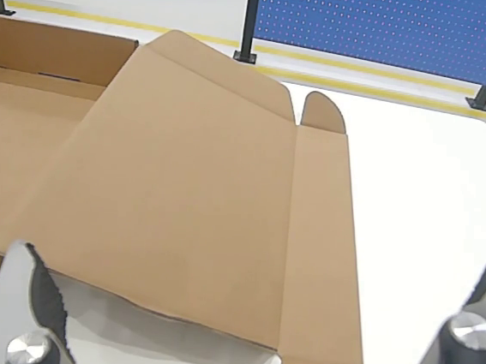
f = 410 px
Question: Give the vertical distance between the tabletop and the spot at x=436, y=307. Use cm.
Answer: approx. 0.0 cm

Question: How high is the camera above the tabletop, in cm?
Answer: approx. 28.4 cm

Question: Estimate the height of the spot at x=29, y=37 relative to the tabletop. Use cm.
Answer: approx. 4.7 cm

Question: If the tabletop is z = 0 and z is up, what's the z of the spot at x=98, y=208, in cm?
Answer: approx. 5.5 cm

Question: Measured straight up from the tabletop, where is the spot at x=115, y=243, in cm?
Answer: approx. 5.0 cm

